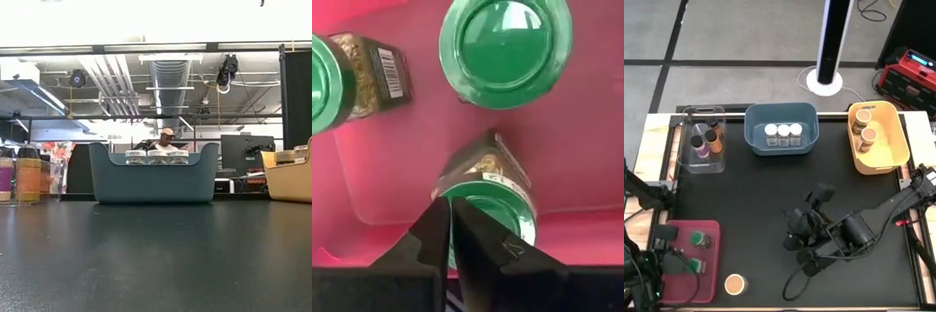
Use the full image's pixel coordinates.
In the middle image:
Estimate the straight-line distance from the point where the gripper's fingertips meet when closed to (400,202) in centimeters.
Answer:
14.5

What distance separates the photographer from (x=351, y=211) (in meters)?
0.245

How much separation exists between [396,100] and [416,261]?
135 mm

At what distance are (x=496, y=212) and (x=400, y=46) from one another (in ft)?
0.506

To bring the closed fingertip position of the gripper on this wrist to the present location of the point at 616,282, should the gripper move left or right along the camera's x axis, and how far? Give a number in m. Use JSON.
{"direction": "right", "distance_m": 0.026}

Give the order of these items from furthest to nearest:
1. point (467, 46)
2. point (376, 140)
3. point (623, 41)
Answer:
point (376, 140), point (623, 41), point (467, 46)

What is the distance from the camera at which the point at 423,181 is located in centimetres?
23.6

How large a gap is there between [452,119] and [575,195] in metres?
0.111

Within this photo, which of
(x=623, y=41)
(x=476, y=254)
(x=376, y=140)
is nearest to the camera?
(x=476, y=254)

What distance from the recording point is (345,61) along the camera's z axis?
0.378ft

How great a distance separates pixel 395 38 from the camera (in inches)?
8.13

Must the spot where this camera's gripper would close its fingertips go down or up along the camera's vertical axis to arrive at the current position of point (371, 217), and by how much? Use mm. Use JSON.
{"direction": "down", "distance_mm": 37}

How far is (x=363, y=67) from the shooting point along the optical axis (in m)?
0.135

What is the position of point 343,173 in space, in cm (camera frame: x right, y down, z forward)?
(-11.3, 1.6, 23.9)

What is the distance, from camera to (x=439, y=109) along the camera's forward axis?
0.722ft

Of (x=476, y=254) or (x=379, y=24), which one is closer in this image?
(x=476, y=254)

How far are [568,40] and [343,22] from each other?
0.581 feet

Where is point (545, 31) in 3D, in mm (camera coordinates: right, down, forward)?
(25, -42, 98)

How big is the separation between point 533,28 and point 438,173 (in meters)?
0.153

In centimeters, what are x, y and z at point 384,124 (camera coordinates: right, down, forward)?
(-6.9, -2.6, 22.6)

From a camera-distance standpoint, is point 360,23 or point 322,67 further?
point 360,23

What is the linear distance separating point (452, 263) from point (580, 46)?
17.3 cm

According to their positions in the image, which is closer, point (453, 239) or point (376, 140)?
point (453, 239)

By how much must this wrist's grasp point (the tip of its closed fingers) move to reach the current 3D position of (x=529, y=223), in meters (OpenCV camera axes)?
(0.032, 0.008, 0.010)

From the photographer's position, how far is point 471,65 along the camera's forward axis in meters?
0.102

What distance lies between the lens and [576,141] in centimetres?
22.0

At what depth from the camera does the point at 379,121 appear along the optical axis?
0.226 m
